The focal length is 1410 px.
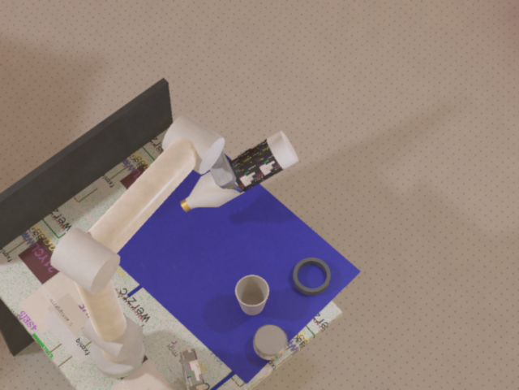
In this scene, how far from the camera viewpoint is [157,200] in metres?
3.089

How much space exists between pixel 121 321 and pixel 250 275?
15.58 inches

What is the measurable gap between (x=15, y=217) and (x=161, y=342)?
488 millimetres

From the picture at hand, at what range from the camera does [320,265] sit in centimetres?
360.2

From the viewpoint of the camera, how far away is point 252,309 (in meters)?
3.496

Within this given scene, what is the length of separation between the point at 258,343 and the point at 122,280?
0.394 meters

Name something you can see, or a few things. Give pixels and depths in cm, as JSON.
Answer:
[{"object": "cup", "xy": [252, 294], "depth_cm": 357.7}]

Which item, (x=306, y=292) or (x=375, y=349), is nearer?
(x=306, y=292)

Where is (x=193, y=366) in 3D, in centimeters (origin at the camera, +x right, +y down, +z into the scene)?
(-15.6, 40.2, 331.5)

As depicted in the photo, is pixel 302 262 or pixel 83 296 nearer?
pixel 83 296

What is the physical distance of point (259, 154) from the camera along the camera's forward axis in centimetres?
347.1

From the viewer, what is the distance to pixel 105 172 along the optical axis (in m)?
3.733

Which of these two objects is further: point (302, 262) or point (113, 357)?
point (302, 262)

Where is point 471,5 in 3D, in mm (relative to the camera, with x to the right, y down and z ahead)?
(717, -640, 4758)

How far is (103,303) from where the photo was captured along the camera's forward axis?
309.4 centimetres

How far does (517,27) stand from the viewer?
4719mm

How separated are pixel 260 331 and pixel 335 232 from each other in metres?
0.942

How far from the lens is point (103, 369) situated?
3.460 metres
